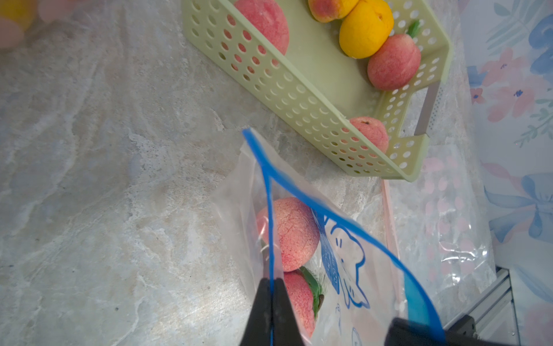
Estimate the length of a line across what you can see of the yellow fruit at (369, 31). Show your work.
True span: about 5.7 cm
Opposite edges: (349, 14), (383, 42)
Apparent span = sqrt((383 - 349)^2 + (42 - 14)^2) = 44 px
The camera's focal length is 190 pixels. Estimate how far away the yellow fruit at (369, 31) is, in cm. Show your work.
Distance from the camera = focal length * true span / apparent span = 190 * 5.7 / 44 = 24.6 cm
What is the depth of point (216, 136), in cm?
20.9
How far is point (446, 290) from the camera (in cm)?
36.2
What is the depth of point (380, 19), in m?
0.245
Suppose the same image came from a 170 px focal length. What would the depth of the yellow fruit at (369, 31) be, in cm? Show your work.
Distance from the camera = focal length * true span / apparent span = 170 * 5.7 / 44 = 22.0 cm
